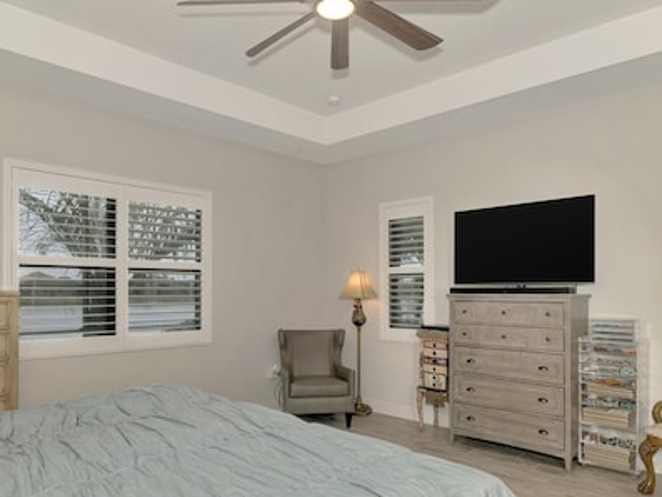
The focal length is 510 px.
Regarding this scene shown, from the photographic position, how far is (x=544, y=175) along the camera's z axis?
4.46 metres

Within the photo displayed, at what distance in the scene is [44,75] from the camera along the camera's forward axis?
351cm

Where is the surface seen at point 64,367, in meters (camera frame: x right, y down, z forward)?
(-2.08, 0.93, 3.76)

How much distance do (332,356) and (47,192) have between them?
3.00m

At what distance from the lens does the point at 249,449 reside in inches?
77.6

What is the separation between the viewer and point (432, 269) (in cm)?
508

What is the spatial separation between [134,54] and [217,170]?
1407mm

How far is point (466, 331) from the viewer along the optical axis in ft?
14.2

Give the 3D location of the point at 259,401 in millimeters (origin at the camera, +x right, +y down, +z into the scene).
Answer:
(-744, 1576, 5074)

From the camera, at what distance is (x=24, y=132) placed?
370 cm

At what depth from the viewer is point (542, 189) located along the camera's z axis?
14.6 feet

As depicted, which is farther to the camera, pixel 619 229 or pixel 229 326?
pixel 229 326

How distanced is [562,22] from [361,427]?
360cm

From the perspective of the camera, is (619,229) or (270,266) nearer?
(619,229)

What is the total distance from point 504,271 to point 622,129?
53.7 inches

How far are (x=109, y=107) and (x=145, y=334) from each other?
191 centimetres

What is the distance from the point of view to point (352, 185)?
5.81 m

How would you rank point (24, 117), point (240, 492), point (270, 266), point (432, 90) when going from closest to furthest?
point (240, 492) < point (24, 117) < point (432, 90) < point (270, 266)

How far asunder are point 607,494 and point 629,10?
308 centimetres

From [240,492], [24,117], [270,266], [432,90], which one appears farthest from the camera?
[270,266]

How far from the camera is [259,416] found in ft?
7.79

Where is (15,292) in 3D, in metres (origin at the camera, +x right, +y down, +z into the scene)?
(-2.13, 0.30, 3.28)

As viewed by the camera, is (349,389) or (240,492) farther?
(349,389)
